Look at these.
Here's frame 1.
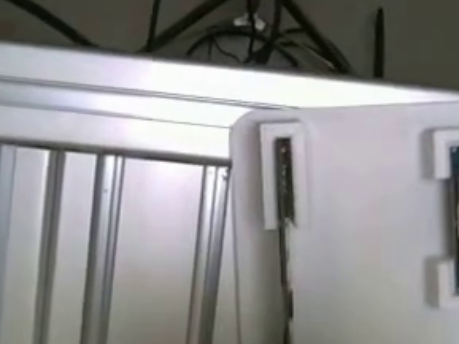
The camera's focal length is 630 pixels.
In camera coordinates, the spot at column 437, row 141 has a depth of 21.8 cm.
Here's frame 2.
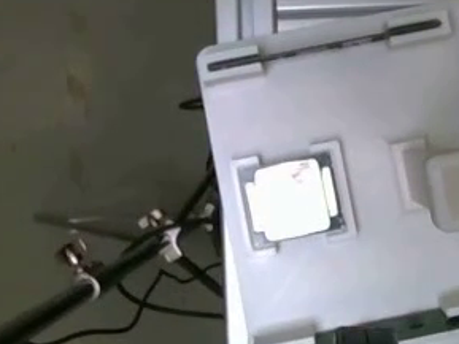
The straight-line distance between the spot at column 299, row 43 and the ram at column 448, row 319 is 18.0 cm.
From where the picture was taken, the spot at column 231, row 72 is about 35.4 cm away.
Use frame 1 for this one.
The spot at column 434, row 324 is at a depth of 23.3 cm.
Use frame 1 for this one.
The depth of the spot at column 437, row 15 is 109.0 cm.
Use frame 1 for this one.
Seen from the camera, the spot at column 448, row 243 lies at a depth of 23.0 cm.
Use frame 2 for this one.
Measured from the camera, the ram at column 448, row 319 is 34.9 cm away.
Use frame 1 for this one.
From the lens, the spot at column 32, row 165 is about 23.7 cm away.
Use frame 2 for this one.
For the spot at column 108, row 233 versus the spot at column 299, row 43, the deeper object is the spot at column 108, row 233.
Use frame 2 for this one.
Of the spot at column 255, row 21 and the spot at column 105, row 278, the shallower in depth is the spot at column 255, row 21.
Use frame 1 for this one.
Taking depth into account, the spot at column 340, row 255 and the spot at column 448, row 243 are 4.1 cm apart.
